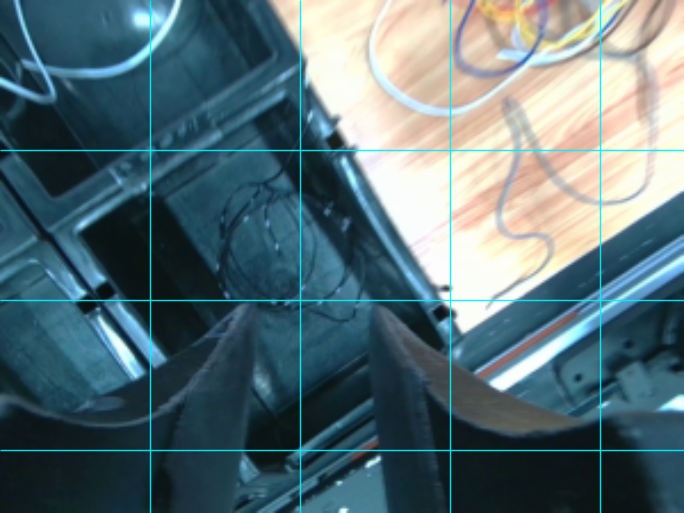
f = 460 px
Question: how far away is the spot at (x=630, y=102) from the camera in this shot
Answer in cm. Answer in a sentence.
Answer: The spot at (x=630, y=102) sits about 29.9 centimeters away.

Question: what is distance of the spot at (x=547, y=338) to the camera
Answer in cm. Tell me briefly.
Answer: Roughly 31.8 centimeters.

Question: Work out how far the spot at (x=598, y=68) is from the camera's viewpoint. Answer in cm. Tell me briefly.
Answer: About 29.2 centimeters.

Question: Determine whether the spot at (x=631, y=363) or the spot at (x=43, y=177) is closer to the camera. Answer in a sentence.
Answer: It looks like the spot at (x=43, y=177) is nearer.

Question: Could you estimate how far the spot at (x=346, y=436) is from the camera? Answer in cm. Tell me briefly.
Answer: Roughly 24.5 centimeters.

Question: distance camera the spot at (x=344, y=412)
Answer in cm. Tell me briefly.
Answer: Maybe 27.1 centimeters.

